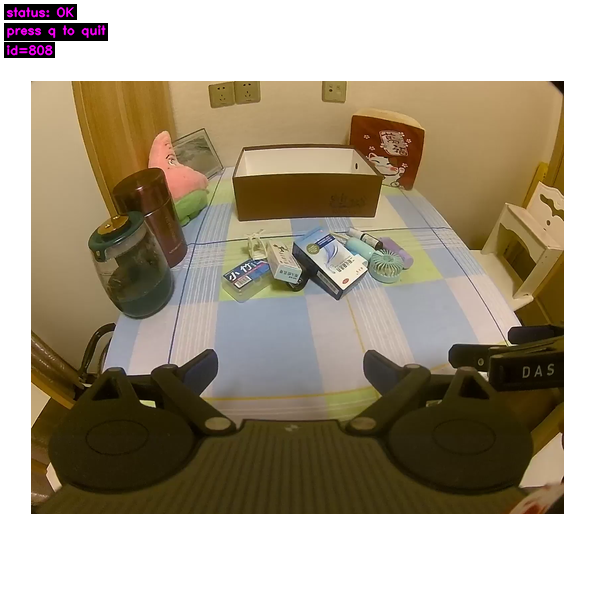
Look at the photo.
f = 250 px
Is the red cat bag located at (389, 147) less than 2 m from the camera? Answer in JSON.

{"value": true}

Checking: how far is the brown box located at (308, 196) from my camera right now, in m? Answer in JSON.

{"value_m": 0.533}

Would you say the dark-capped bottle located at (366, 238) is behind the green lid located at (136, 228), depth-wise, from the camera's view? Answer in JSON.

{"value": true}

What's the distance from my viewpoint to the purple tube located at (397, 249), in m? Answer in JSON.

{"value_m": 0.473}

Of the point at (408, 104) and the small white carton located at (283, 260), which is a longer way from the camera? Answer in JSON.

{"value": "point at (408, 104)"}

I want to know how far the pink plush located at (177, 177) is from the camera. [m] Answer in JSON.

{"value_m": 0.487}

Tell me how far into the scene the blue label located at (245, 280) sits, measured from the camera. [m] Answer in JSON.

{"value_m": 0.405}

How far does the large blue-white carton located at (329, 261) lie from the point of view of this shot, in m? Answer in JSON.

{"value_m": 0.401}

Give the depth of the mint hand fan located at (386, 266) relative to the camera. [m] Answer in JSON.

{"value_m": 0.424}

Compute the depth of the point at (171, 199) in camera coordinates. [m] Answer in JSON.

{"value_m": 0.409}

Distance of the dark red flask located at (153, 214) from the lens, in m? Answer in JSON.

{"value_m": 0.376}

